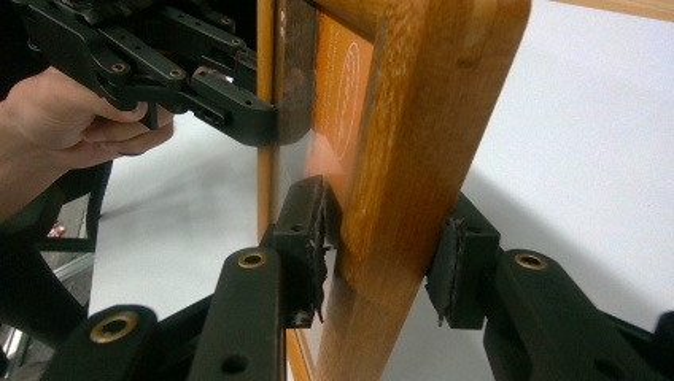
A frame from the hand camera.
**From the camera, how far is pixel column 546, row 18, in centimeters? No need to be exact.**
34 cm

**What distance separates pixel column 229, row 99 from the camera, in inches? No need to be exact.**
6 in

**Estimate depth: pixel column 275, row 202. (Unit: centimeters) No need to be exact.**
18 cm

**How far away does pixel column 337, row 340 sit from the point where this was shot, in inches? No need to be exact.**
4 in

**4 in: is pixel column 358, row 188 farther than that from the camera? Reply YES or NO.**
NO

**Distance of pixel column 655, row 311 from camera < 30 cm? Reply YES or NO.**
YES

